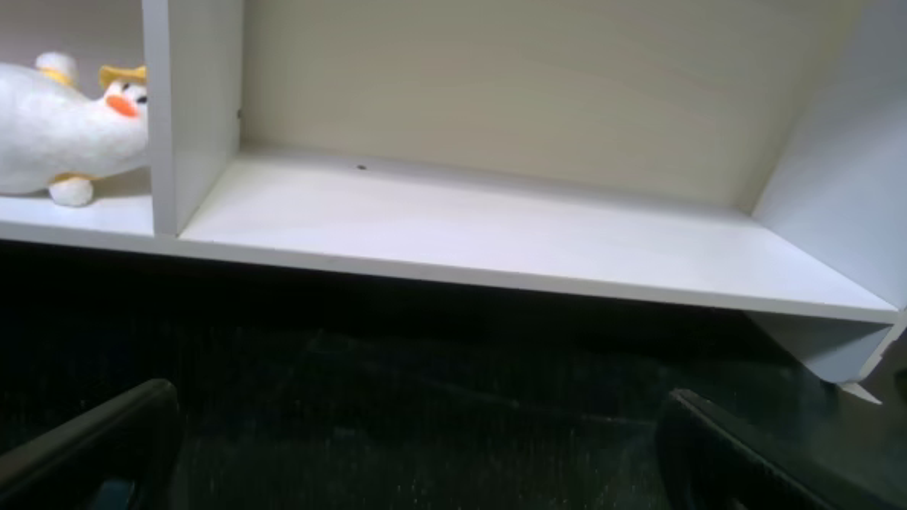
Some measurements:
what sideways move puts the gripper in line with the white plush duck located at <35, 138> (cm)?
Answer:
It's 21.8 cm to the left.
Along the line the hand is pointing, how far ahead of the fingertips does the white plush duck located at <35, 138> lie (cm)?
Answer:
Still 19.3 cm.
